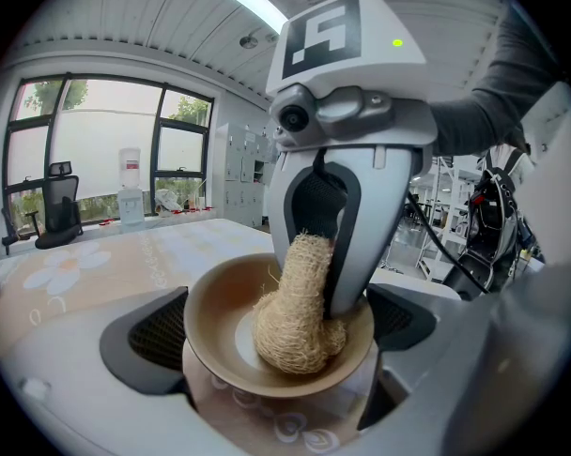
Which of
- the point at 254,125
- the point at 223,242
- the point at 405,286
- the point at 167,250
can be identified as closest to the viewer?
the point at 405,286

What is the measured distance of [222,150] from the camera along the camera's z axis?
1.890 metres

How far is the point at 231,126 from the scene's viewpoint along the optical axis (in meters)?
1.775

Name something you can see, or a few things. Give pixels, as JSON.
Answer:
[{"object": "bowl", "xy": [218, 311]}]

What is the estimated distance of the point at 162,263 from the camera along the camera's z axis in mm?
169

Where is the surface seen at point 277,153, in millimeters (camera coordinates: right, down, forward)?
(-165, -1580, 2766)

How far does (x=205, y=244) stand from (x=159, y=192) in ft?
7.614

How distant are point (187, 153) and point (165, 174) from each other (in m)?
0.525

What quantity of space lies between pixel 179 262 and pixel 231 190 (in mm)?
2141

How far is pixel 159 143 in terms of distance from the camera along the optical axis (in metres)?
1.512

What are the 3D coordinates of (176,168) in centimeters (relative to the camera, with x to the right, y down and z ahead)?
(-179.8, -96.6, 186.2)

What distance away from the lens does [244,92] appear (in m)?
2.001

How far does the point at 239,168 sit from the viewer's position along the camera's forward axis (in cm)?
212.2

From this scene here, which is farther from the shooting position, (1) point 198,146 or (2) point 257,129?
(2) point 257,129

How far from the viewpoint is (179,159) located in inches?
73.59

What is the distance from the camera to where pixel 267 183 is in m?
2.664

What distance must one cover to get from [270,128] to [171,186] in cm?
252.7

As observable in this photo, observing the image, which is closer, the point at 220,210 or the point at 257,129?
the point at 220,210
